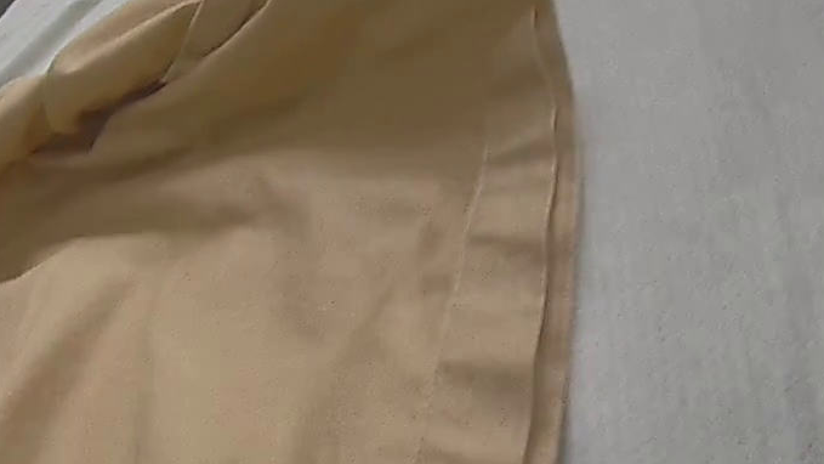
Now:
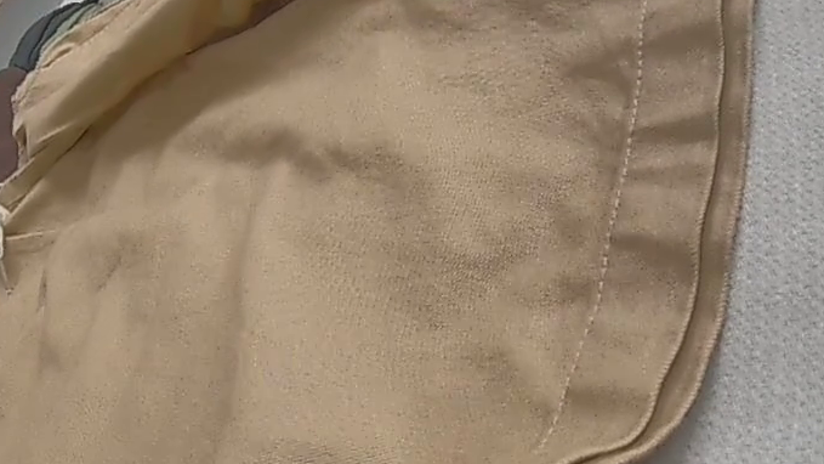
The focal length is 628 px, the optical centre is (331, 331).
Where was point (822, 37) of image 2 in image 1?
[673, 345]
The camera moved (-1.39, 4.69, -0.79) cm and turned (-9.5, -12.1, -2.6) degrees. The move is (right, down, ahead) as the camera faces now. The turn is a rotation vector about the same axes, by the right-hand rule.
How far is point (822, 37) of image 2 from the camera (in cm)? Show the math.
In image 1: (673, 345)
Lens distortion: too large to triangulate
Estimated depth ≈ 9.6 cm
